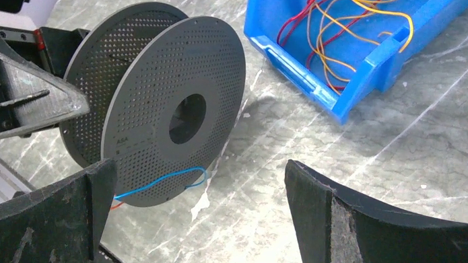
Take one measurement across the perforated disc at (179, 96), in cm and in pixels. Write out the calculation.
True size ≈ 16.9 cm
Edges: (140, 187), (214, 18)
Size in pixels = √((214 - 140)² + (187 - 18)²) = 184 px
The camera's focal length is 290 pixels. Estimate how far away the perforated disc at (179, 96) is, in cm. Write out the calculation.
Distance from the camera = focal length · true size / size in pixels = 290 · 16.9 / 184 = 26.6 cm
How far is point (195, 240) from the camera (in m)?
0.369
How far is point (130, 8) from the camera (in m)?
0.260
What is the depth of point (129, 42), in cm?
26.9
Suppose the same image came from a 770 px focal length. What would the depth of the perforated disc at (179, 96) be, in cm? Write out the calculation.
Distance from the camera = focal length · true size / size in pixels = 770 · 16.9 / 184 = 70.7 cm
